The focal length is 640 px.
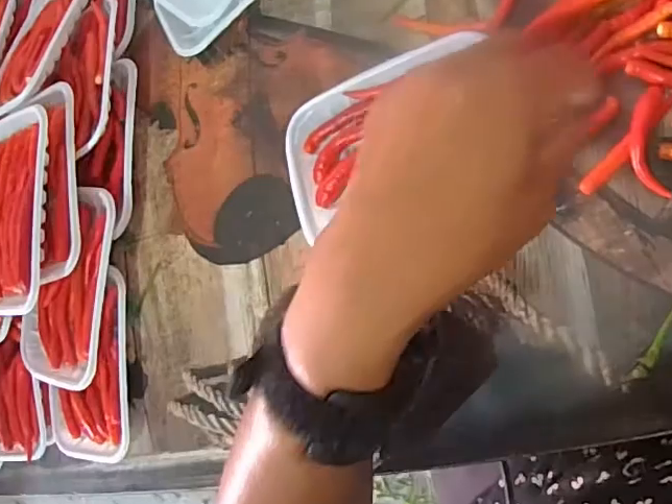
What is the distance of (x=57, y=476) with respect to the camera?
0.489 metres

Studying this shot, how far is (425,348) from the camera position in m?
0.259

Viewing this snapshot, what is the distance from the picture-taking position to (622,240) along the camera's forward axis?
0.973ft

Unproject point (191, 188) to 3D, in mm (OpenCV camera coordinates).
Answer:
(-100, -43, 427)

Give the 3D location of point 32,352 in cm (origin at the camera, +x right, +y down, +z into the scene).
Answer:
(-24.0, 6.5, 44.9)

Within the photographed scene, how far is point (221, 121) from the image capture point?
1.380 feet

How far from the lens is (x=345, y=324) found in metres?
0.217

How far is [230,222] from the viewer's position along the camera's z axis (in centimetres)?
41.0

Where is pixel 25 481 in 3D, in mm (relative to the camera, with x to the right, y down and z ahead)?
(-305, 187, 518)

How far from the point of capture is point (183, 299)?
42.5cm

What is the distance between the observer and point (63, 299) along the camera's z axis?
1.441 feet

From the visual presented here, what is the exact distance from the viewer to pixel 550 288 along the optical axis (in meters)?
0.312
